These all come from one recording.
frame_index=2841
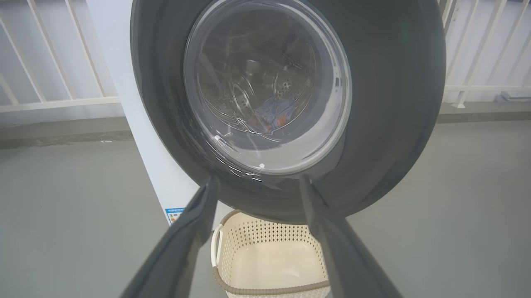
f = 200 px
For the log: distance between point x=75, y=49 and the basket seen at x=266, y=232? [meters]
1.184 metres
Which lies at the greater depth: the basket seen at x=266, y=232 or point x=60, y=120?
point x=60, y=120
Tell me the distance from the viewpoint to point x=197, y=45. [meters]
0.368 metres
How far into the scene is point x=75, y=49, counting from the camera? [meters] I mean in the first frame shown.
0.892 metres
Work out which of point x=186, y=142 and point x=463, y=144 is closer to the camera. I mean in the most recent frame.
point x=186, y=142
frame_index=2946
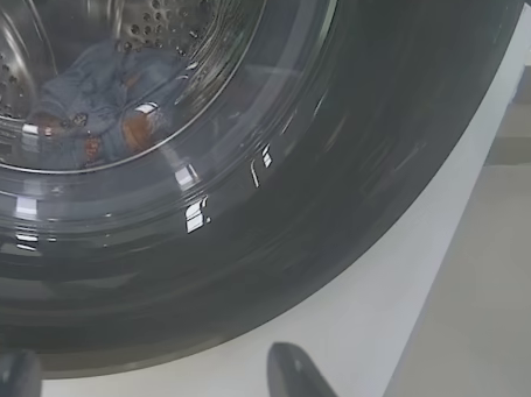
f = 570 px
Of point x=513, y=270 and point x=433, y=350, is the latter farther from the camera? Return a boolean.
false
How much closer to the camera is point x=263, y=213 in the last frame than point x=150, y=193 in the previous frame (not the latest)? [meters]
0.417 metres
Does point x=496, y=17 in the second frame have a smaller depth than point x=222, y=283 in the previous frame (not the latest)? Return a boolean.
true
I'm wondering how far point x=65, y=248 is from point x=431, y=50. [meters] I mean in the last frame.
0.229 metres
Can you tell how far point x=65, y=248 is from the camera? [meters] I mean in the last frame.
0.326 metres
